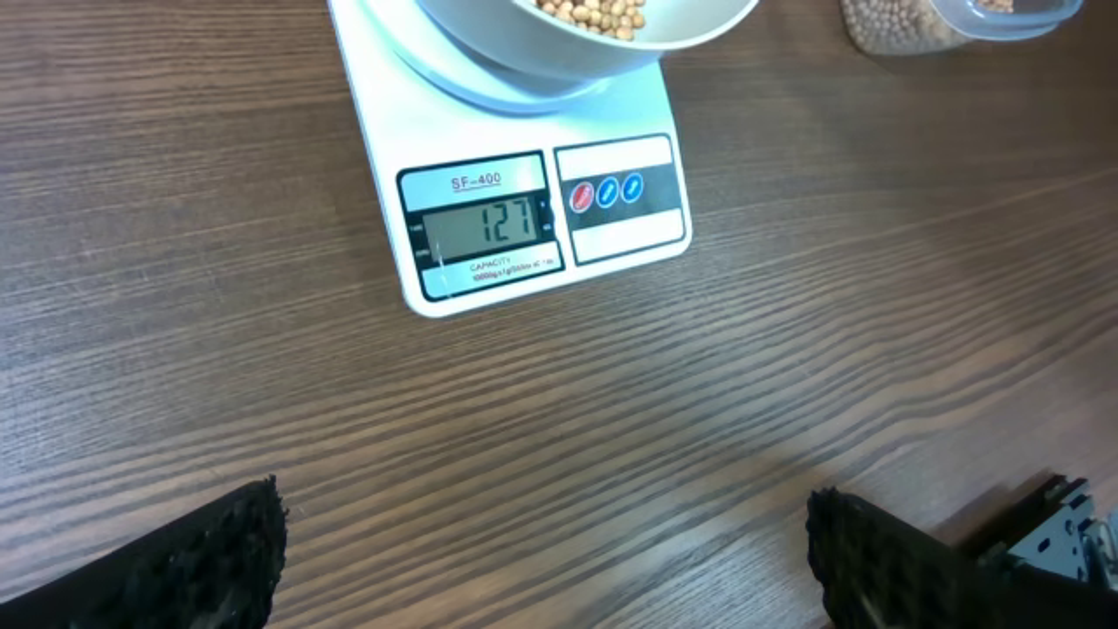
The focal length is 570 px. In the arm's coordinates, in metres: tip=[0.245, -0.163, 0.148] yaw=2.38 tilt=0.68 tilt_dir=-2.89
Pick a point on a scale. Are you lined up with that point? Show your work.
Scale: pixel (530, 168)
Spot straight below the gripper: (407, 431)
Offset right in the picture: about 0.045 m
Offset up in the picture: about 0.116 m
Picture right, in the arm's axes = (cos(yaw), sin(yaw)) = (cos(2.38), sin(2.38)) = (-0.724, 0.690)
Picture up, in the arm's axes = (-sin(yaw), cos(yaw)) = (-0.690, -0.724)
Move = offset right * picture right + offset up * picture up = 0.045 * (-0.724, 0.690) + 0.116 * (-0.690, -0.724) = (-0.113, -0.053) m
Target = tip + move = (0.245, -0.163) + (-0.113, -0.053) = (0.132, -0.216) m
Distance to move = sqrt((-0.113)^2 + (-0.053)^2) = 0.125 m
Lined up (within 0.02 m)? 0.125 >= 0.02, so no
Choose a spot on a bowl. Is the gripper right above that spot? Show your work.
Bowl: pixel (537, 44)
Spot straight below the gripper: (407, 431)
Offset right in the picture: about 0.023 m
Offset up in the picture: about 0.134 m
Picture right, in the arm's axes = (cos(yaw), sin(yaw)) = (cos(2.38), sin(2.38)) = (-0.724, 0.690)
Picture up, in the arm's axes = (-sin(yaw), cos(yaw)) = (-0.690, -0.724)
Move = offset right * picture right + offset up * picture up = 0.023 * (-0.724, 0.690) + 0.134 * (-0.690, -0.724) = (-0.109, -0.081) m
Target = tip + move = (0.245, -0.163) + (-0.109, -0.081) = (0.136, -0.244) m
Distance to move = sqrt((-0.109)^2 + (-0.081)^2) = 0.136 m
Lined up (within 0.02 m)? 0.136 >= 0.02, so no
